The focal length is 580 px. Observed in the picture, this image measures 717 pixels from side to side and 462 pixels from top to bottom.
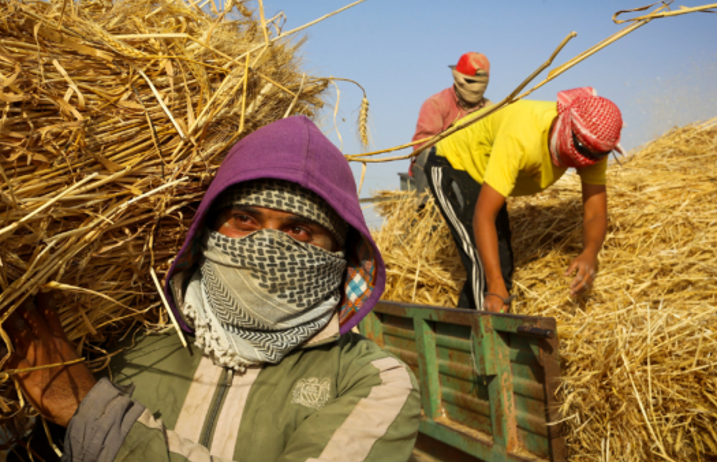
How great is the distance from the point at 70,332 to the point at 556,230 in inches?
155

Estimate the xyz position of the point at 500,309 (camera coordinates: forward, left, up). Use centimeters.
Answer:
(355, -83, -46)

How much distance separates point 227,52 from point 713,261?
3.14 m

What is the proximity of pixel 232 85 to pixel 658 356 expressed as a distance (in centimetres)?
213

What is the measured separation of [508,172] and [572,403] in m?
1.41

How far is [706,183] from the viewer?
4.50 meters

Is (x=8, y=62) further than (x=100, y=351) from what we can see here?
No

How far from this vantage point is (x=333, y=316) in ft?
5.49

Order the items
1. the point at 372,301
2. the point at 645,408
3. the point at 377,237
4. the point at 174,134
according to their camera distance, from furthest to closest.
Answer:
the point at 377,237 → the point at 645,408 → the point at 372,301 → the point at 174,134

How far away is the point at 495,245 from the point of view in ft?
11.5

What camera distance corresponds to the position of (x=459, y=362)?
327 cm

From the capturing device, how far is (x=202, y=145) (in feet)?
4.91

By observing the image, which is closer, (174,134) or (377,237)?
(174,134)

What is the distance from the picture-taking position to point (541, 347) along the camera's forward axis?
2.67 m

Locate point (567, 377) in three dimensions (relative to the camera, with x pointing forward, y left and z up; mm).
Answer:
(2603, -890, -627)

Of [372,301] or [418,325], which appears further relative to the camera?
[418,325]

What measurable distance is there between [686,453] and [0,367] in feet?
7.95

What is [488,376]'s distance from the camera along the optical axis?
9.92 feet

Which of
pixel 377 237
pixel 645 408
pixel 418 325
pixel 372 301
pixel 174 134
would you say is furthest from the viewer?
pixel 377 237

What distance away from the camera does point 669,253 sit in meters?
3.69

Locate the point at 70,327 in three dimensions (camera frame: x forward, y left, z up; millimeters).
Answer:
(1388, 707, -237)

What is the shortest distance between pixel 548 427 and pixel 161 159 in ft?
6.89

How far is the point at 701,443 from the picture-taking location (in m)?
2.41
